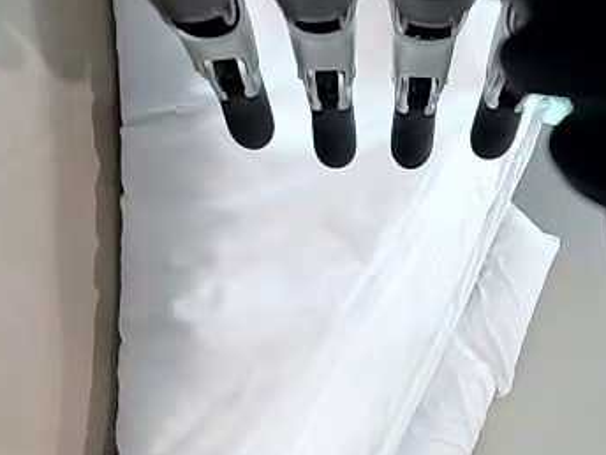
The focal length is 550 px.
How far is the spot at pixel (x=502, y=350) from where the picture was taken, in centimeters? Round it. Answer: approx. 138cm
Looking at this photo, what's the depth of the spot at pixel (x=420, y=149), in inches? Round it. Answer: approx. 7in
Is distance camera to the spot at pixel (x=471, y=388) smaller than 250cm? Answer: yes
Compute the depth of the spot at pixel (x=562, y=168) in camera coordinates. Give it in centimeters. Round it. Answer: approx. 6cm
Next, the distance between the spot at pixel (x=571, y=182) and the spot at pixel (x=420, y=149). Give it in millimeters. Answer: approx. 105mm
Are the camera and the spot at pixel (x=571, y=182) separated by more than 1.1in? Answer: yes
